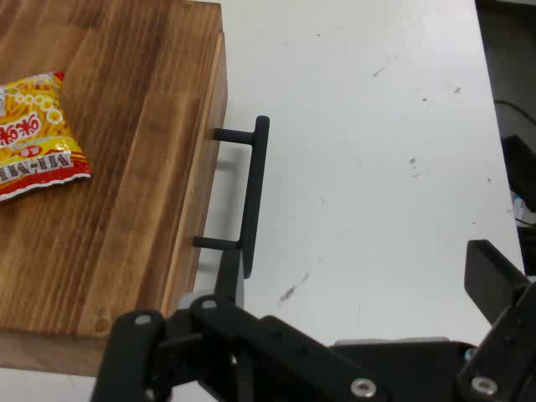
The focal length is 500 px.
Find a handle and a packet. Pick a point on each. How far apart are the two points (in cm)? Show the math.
Handle: pixel (254, 194), depth ≈ 48.3 cm
Packet: pixel (34, 139), depth ≈ 38.3 cm
Offset in the image plane ≈ 16.6 cm
Depth offset = 48.3 − 38.3 = 10.0 cm
Total distance = √(offset in the image plane² + depth offset²) = √(16.6² + 10.0²) = 19.4 cm
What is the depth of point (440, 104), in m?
0.63
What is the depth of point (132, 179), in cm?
39.9
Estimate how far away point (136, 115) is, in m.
0.43
